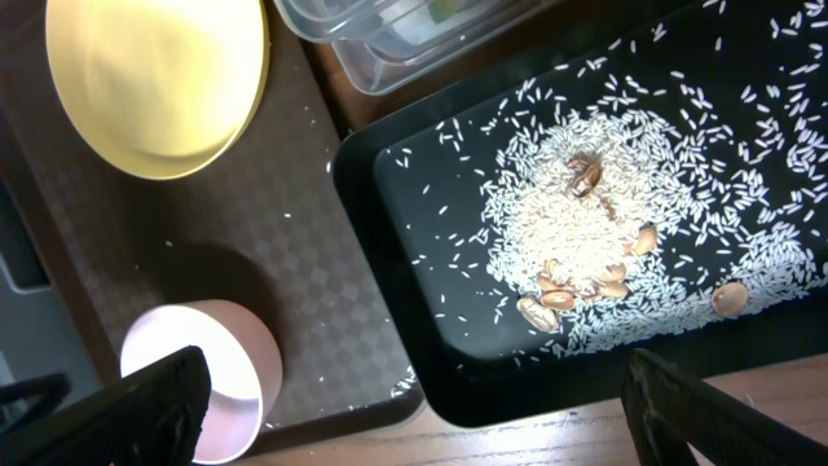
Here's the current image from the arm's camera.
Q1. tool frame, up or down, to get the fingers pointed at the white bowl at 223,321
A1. To aim directly at the white bowl at 223,321, the end effector must shift, in its own frame, down.

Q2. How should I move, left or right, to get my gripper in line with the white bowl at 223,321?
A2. That's left.

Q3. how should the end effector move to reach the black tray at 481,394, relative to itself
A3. Roughly 4.6 cm right, 14.0 cm down and 13.4 cm forward.

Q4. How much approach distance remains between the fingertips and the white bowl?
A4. I'd say 17.3 cm.

